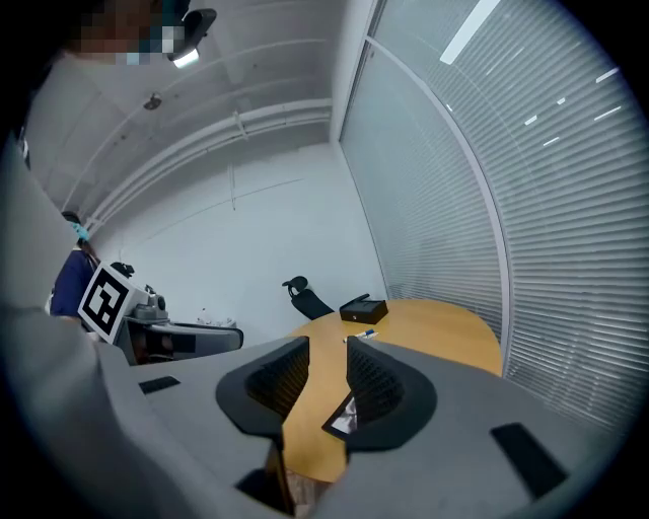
A string stretched from the surface at column 335, row 211 to the surface at column 367, row 371 would measure 1.66 meters.
The direct distance between the surface at column 344, row 157 and the surface at column 207, row 167 works out to 1.85 meters.
By my estimate, the surface at column 344, row 157 is 1.47 meters from the camera.
Measured from the camera, the surface at column 367, row 371 is 0.08 meters away.
